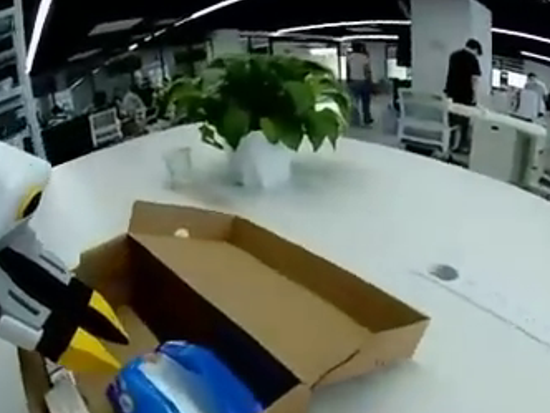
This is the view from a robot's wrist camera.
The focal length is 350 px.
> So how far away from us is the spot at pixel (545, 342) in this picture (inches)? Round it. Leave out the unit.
12
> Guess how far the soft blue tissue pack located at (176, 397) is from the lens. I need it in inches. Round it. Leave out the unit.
8
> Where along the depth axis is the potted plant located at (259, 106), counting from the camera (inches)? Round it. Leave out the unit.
26
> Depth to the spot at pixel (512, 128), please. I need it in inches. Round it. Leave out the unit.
95
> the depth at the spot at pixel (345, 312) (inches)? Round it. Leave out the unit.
13
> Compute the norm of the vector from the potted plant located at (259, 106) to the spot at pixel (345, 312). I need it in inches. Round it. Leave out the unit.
17
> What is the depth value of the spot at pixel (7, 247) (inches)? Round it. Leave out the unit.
8
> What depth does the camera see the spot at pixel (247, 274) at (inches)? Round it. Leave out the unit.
14
